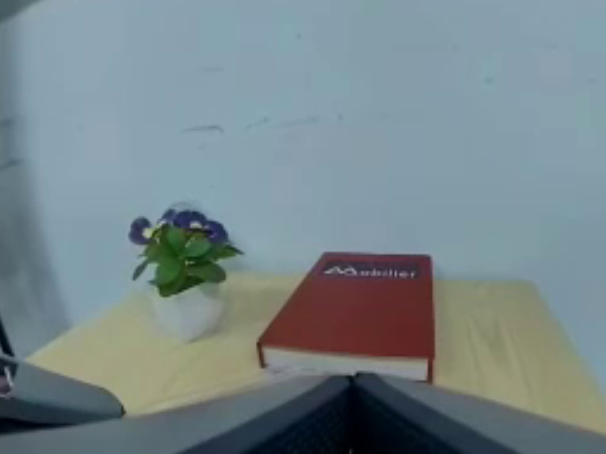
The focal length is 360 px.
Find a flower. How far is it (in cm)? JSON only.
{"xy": [184, 253], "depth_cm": 33.9}
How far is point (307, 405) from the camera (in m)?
0.085
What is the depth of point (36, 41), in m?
0.587
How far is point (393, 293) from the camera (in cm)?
41.0
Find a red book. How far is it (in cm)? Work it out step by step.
Pixel: (357, 317)
Opposite edges: (277, 313), (434, 318)
Apparent span = sqrt((434 - 277)^2 + (318 - 313)^2) = 157 px
True span ≈ 16.5 cm
Distance from the camera = focal length * true span / apparent span = 360 * 16.5 / 157 = 37.8 cm
